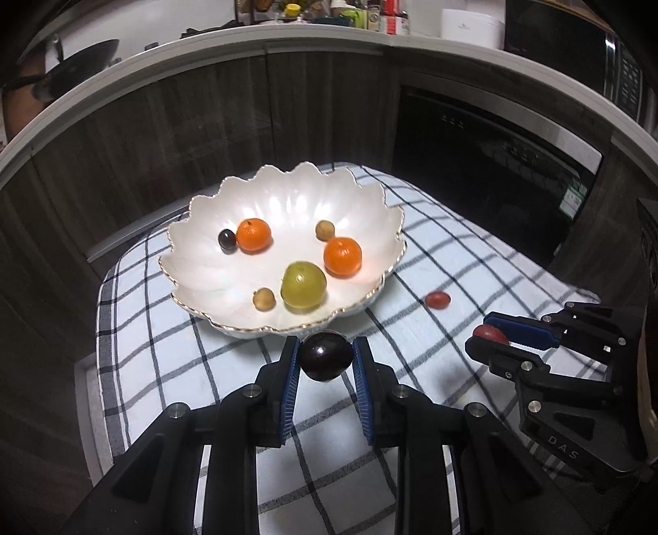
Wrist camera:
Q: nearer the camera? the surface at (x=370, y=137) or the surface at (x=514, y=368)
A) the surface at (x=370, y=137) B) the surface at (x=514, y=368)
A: B
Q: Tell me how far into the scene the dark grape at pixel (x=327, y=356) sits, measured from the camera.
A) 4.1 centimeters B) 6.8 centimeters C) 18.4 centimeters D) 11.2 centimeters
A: D
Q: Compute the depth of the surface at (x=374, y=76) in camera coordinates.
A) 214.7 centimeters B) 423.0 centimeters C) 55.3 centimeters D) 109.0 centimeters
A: C
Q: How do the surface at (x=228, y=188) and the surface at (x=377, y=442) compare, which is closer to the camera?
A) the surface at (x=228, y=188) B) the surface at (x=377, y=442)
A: B
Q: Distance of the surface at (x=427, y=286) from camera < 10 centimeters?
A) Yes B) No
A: B
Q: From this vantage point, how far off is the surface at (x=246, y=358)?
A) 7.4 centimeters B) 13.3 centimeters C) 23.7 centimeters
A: C
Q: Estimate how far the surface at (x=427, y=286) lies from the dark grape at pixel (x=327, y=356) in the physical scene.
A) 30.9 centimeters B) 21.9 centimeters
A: B
